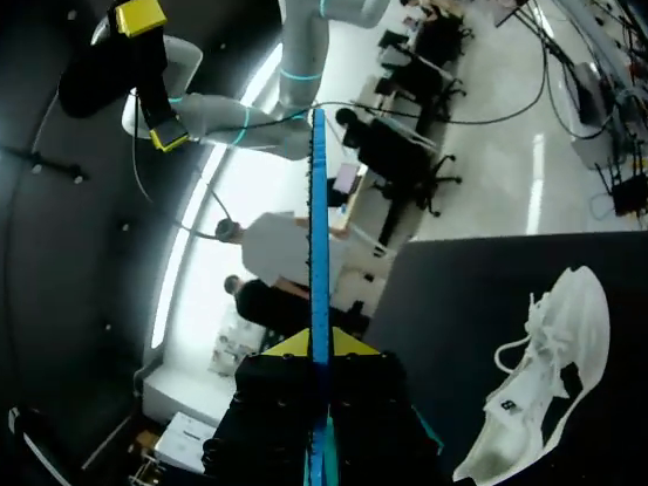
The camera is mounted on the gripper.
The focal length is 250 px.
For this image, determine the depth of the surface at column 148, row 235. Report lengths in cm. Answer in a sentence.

The camera depth at the surface at column 148, row 235 is 268 cm.

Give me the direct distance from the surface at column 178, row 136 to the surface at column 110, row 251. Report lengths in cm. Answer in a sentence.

The distance separating the surface at column 178, row 136 and the surface at column 110, row 251 is roughly 332 cm.

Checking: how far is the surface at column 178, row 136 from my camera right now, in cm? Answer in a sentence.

In this image, the depth of the surface at column 178, row 136 is roughly 14 cm.

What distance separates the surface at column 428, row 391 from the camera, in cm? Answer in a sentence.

The distance from the camera to the surface at column 428, row 391 comes out to 41 cm.

